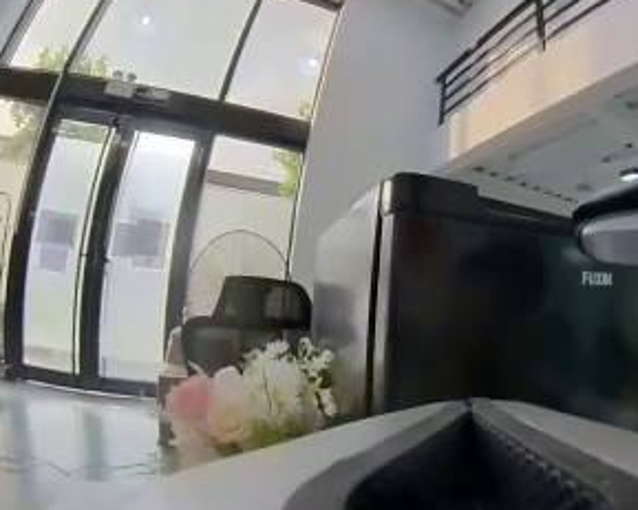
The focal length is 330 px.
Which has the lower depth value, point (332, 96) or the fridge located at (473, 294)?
I'd say the fridge located at (473, 294).

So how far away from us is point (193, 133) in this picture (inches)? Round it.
Close to 133 in.

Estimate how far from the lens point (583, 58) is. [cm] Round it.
I'd estimate 135 cm.

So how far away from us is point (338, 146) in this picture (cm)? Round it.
Close to 337 cm.

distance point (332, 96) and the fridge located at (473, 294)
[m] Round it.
Roughly 3.59 m in a straight line.

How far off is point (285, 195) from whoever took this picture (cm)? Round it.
Approximately 353 cm.

